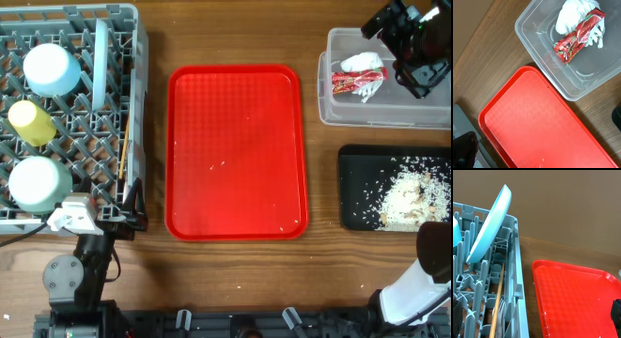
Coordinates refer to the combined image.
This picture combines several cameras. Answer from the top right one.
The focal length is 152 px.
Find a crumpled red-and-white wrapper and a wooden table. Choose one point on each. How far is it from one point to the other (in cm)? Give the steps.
Crumpled red-and-white wrapper: at (577, 32), depth ≈ 29.3 cm
Wooden table: at (472, 60), depth ≈ 48.7 cm
Offset across the image ≈ 30.5 cm
Depth offset = 48.7 - 29.3 = 19.4 cm
Distance = sqrt(offset across the image^2 + depth offset^2) = sqrt(30.5^2 + 19.4^2) = 36.1 cm
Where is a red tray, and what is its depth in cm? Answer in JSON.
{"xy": [537, 126], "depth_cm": 42.5}
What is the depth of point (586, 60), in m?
0.34
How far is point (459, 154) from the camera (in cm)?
7.7
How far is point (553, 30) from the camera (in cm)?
35.8
